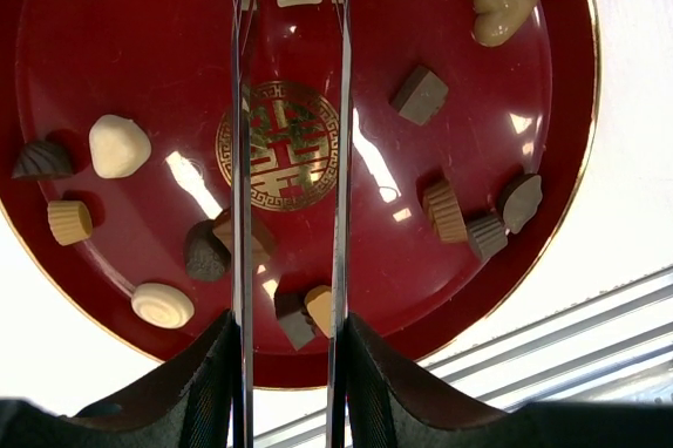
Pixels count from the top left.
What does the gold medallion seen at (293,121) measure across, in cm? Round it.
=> 5 cm
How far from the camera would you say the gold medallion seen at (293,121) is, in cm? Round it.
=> 24 cm
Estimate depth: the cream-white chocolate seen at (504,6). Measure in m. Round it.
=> 0.20 m
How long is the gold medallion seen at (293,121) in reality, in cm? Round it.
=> 7 cm
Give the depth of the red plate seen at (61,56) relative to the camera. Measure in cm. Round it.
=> 23 cm
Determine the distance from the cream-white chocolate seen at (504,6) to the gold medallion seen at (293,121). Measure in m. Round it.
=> 0.11 m
